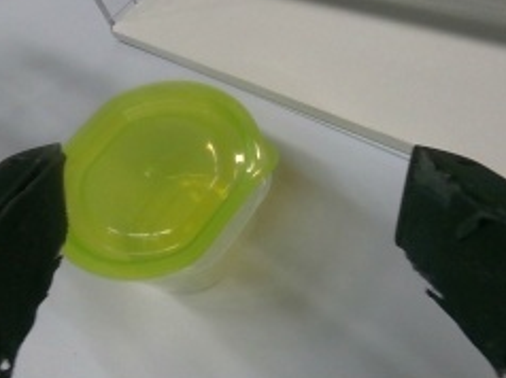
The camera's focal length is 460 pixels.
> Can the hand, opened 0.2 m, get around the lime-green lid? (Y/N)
Y
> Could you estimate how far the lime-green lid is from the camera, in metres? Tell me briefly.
0.218 m, roughly.
